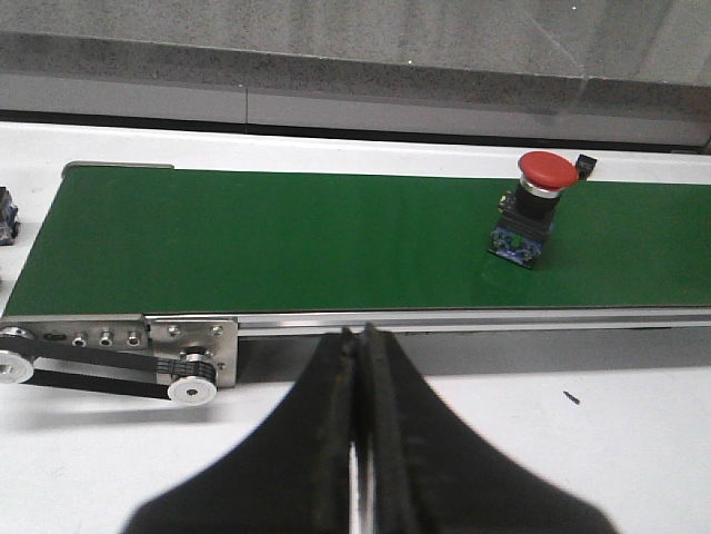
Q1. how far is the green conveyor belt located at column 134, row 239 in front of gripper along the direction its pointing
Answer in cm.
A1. Around 24.9 cm

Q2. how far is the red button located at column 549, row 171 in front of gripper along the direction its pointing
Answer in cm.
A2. Around 27.1 cm

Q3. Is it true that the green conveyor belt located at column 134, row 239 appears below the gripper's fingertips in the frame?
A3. Nope

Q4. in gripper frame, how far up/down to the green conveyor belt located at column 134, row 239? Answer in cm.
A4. Down by 5.4 cm

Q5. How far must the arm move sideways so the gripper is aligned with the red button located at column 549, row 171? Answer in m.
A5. Right by 0.136 m

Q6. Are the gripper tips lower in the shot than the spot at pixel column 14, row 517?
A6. Nope

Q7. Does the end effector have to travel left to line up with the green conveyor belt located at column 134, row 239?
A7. Yep

